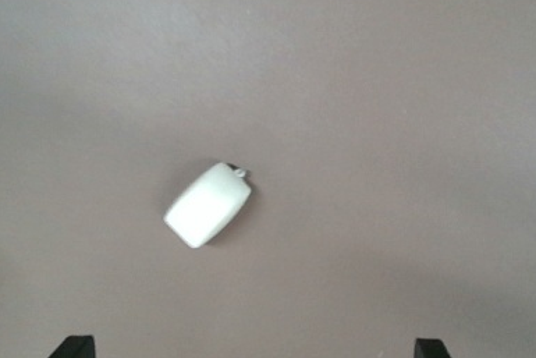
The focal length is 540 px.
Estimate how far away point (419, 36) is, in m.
0.384
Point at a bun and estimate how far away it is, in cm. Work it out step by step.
Pixel: (208, 204)
Endpoints: (178, 235), (243, 170)
Size in the image = √((243 − 178)² + (235 − 170)²) = 92 px
Physical size ≈ 6.8 cm
Depth = focal length × physical size / size in the image = 540 × 6.8 / 92 = 39.9 cm
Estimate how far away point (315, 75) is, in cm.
39.5
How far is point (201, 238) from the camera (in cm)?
39.2
